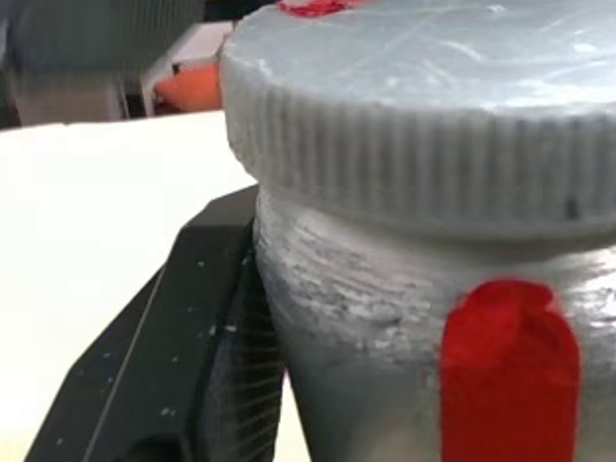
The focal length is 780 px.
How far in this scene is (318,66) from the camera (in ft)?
0.20

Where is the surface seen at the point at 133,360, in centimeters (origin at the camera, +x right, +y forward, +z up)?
(-1.4, 7.0, -1.1)

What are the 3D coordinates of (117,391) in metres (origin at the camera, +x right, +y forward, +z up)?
(-0.015, 0.067, -0.013)

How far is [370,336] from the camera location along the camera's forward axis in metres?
0.06

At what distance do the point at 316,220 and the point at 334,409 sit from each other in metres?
0.02

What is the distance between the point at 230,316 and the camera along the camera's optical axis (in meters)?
0.07

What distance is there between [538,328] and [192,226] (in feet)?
0.13

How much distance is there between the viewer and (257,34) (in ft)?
0.23

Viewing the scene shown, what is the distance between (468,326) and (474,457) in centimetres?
1.1

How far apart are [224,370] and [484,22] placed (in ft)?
0.12

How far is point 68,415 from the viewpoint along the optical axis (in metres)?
0.07

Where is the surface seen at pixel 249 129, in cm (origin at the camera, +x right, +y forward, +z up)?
(-0.5, 6.5, 0.8)

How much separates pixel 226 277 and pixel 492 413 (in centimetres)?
2.9

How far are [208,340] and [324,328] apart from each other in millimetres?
11

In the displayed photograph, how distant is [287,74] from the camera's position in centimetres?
6.1

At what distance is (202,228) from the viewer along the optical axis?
0.270ft

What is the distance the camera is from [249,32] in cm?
7.1

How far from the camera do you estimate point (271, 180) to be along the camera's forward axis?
64mm
